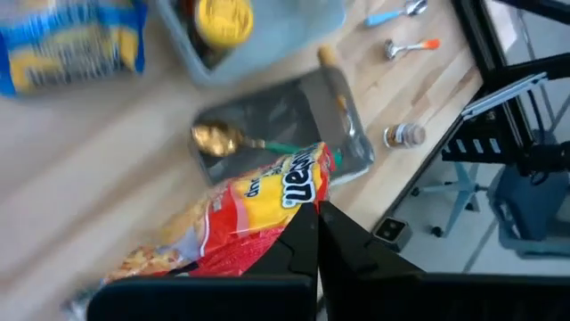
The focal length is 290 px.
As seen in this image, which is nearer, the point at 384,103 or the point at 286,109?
the point at 286,109

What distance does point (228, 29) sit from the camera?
244 millimetres

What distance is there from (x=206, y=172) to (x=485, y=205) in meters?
2.36

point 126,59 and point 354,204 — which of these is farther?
point 354,204

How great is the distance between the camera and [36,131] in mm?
272

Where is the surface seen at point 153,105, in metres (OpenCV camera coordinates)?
(-0.149, -0.064, 0.320)

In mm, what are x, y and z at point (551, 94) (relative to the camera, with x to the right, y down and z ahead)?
(2453, -643, 2652)

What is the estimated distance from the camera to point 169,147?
33.0 centimetres

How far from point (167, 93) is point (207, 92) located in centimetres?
4.6

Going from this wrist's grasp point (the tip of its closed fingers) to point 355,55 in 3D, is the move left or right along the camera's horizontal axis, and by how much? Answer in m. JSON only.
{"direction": "right", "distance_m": 0.098}

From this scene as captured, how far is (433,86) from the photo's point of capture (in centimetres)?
54.6

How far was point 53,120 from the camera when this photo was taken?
27.8 cm

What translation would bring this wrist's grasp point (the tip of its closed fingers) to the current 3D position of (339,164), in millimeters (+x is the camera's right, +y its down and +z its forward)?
(64, -17, 299)

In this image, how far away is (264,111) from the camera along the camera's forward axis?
1.249ft

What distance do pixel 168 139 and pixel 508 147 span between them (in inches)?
29.79

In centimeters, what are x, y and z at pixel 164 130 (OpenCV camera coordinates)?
(-14.0, -3.7, 32.6)

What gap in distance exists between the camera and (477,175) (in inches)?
70.89

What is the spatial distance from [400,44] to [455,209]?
166.9 centimetres

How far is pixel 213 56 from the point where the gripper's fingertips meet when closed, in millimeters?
228

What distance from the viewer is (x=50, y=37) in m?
0.23

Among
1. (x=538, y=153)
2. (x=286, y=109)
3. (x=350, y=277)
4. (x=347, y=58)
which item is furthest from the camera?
(x=538, y=153)

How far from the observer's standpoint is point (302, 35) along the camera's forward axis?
0.40m

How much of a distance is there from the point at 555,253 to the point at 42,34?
183.9 cm

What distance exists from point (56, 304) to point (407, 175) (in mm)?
521

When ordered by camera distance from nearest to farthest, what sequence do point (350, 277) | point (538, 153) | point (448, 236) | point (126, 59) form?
1. point (350, 277)
2. point (126, 59)
3. point (538, 153)
4. point (448, 236)

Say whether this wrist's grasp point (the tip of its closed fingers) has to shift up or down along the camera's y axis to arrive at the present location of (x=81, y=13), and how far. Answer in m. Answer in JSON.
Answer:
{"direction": "up", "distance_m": 0.141}
